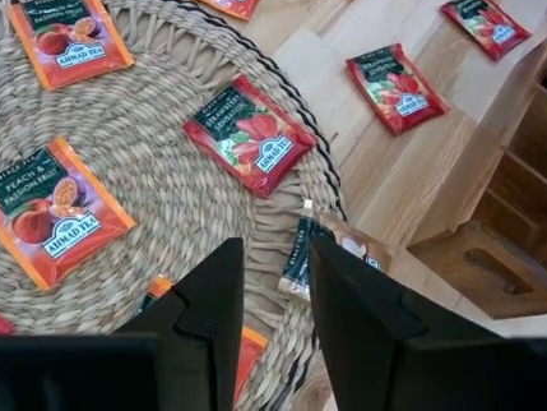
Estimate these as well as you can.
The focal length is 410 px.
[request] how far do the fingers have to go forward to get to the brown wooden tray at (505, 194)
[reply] 0.19 m along the approach axis.
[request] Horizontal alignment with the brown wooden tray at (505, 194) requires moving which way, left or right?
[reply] Right!
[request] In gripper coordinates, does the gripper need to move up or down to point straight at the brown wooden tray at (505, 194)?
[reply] Shift down.
